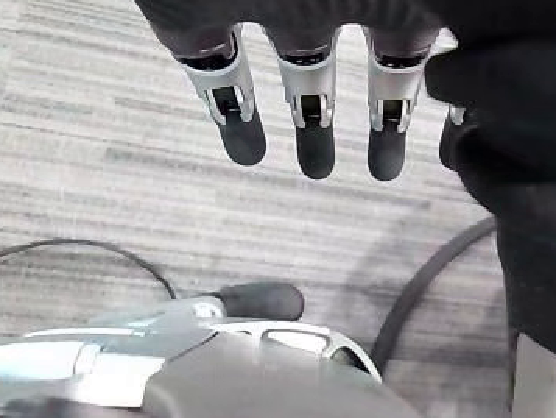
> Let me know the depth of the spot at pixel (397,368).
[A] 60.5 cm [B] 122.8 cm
[A] 60.5 cm
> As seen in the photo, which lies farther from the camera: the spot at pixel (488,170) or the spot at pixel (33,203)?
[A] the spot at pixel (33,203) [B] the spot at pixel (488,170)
[A] the spot at pixel (33,203)
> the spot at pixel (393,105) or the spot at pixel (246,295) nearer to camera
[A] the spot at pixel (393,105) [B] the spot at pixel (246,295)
[A] the spot at pixel (393,105)
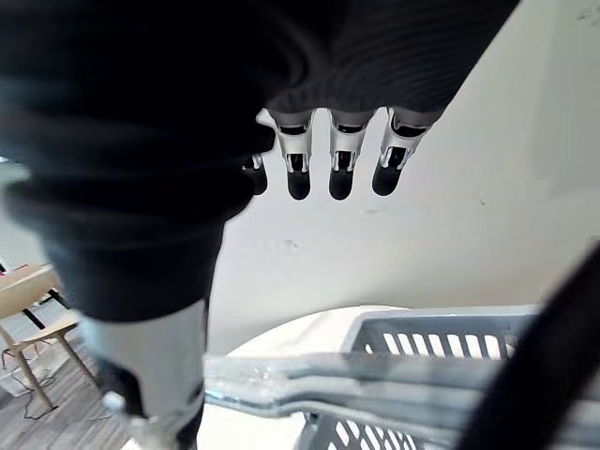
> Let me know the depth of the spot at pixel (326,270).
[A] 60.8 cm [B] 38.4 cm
[A] 60.8 cm
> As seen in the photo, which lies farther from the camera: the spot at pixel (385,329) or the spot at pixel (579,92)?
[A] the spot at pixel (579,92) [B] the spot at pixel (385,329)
[A] the spot at pixel (579,92)
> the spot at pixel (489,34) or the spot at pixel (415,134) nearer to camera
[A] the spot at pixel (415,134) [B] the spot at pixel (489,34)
[B] the spot at pixel (489,34)
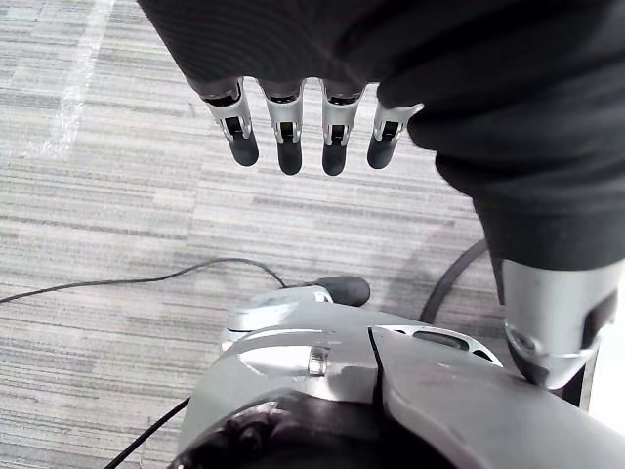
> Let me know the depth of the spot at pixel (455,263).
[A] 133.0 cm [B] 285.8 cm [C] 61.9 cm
[C] 61.9 cm
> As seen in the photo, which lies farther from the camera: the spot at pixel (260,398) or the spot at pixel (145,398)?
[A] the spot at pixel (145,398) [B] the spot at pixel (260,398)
[A] the spot at pixel (145,398)
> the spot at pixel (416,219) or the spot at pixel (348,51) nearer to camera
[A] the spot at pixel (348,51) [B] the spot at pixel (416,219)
[A] the spot at pixel (348,51)
